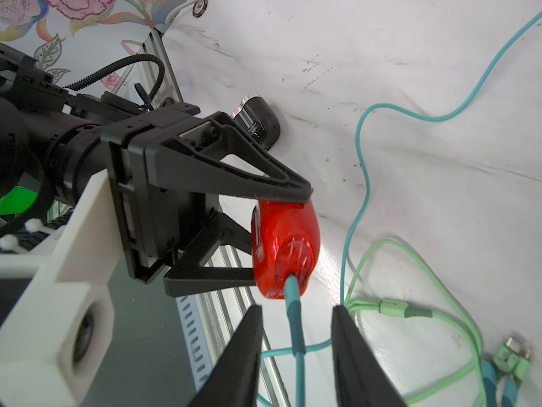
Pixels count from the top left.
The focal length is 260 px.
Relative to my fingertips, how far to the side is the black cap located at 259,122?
2 inches left
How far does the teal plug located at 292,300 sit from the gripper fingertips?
approx. 1 inch
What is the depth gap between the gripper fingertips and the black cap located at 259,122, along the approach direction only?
approx. 10 inches
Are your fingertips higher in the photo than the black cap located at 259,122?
no
